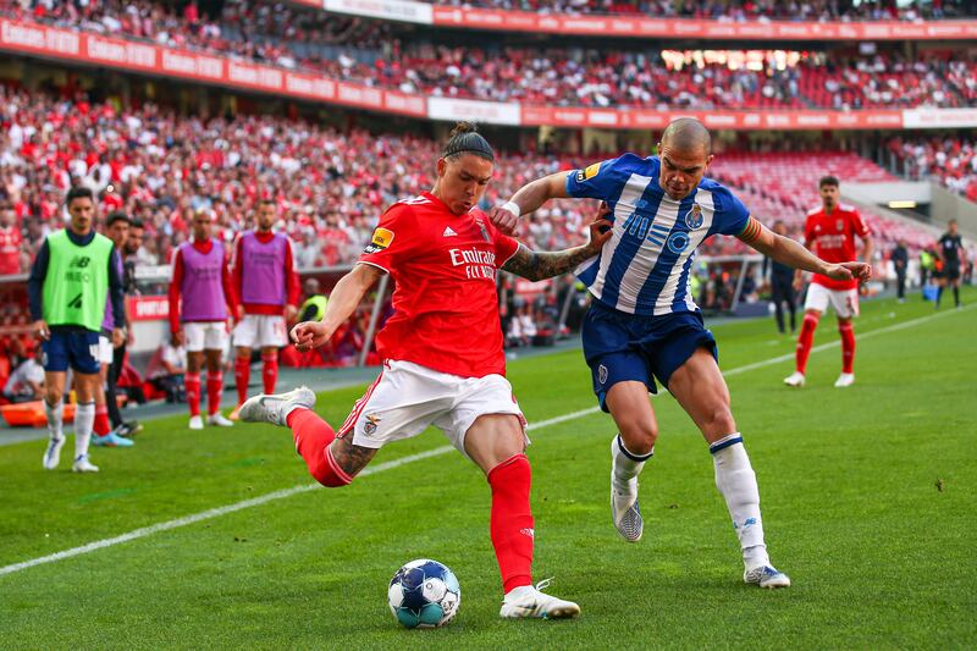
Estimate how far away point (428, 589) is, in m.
5.141
